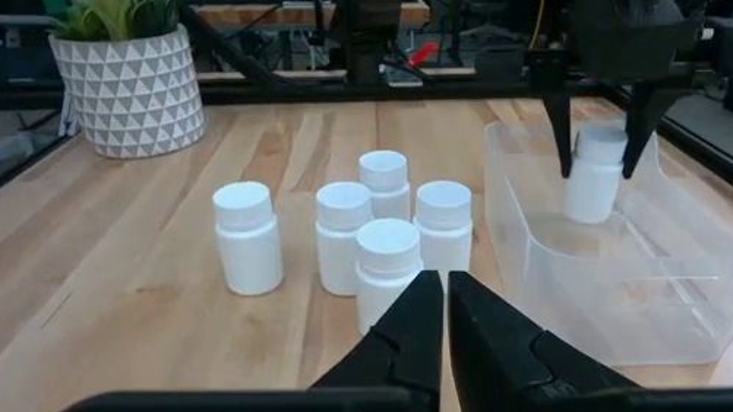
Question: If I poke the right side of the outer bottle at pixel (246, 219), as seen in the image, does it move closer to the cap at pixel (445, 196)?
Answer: no

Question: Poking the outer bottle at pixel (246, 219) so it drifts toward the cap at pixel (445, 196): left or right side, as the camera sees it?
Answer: left

